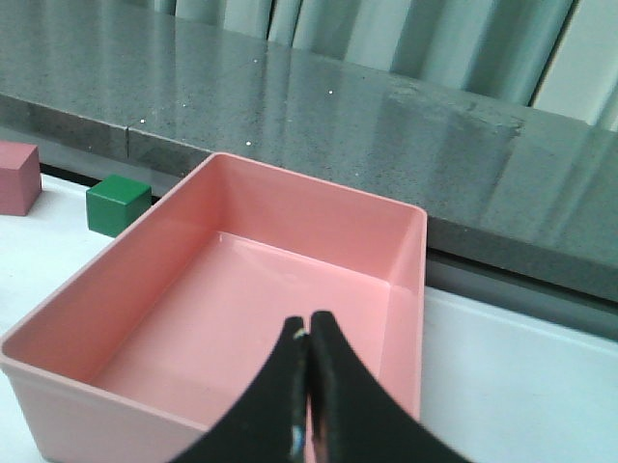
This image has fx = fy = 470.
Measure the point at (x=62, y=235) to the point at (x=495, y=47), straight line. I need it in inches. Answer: 35.4
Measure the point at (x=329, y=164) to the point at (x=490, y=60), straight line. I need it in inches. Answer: 24.8
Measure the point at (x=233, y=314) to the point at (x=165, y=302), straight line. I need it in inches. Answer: 2.5
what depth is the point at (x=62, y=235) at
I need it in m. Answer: 0.510
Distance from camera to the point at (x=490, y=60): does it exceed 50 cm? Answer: yes
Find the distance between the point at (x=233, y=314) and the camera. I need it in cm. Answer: 45.2
